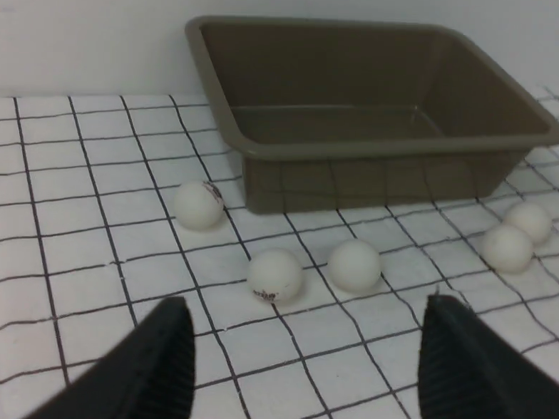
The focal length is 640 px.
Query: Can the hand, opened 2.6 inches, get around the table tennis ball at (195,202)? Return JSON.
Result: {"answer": true}
